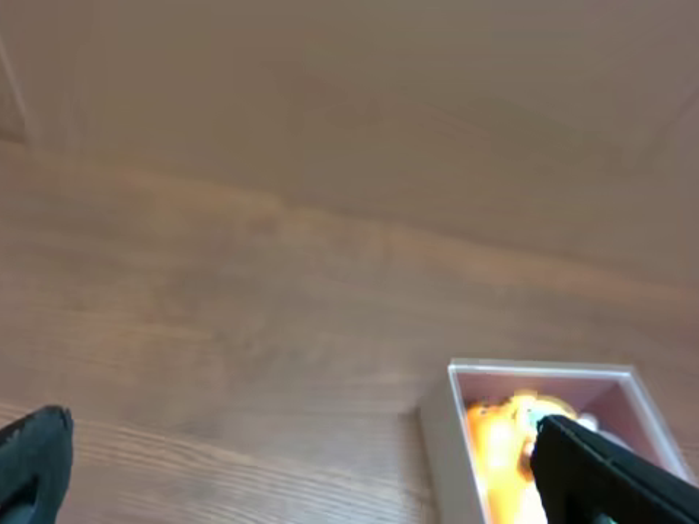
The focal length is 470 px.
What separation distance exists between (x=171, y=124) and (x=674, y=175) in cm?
65.3

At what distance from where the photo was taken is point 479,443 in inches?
17.42

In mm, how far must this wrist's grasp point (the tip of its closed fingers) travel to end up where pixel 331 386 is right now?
431

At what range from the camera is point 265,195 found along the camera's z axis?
69.4 centimetres

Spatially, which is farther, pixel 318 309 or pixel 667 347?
pixel 667 347

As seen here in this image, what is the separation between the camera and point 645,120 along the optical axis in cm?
57.4

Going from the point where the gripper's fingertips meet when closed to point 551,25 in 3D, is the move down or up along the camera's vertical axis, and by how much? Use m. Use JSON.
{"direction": "up", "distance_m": 0.279}

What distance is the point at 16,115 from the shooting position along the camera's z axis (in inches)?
24.85

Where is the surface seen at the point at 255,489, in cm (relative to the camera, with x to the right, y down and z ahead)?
(-8.7, 20.9, 42.6)

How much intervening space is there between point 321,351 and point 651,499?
482 millimetres

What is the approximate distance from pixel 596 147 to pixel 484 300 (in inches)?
9.12

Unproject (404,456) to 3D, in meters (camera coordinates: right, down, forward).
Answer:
(0.054, 0.196, 0.480)

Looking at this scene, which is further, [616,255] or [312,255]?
[616,255]

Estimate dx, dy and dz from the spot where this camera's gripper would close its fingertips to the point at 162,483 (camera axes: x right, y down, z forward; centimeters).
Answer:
(-15.9, 16.6, 31.5)

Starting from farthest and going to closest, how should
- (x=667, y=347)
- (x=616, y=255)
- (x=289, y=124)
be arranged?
(x=616, y=255)
(x=667, y=347)
(x=289, y=124)

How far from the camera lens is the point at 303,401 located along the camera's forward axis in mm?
494

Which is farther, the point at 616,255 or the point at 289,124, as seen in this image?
the point at 616,255

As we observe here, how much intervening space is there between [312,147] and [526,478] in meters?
0.45

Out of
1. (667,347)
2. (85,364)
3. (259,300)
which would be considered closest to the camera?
(85,364)

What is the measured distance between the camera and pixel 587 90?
55.4 centimetres

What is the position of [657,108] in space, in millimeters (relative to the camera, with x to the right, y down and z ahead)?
(346, -174, 563)

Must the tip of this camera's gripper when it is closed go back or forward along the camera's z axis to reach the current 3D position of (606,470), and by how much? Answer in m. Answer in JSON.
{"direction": "back", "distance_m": 0.018}

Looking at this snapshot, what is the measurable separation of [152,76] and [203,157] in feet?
0.42

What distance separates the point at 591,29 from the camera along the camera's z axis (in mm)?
506

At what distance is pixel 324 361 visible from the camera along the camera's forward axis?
532 mm

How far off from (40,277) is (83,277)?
0.05m

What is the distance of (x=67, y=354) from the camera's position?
18.37 inches
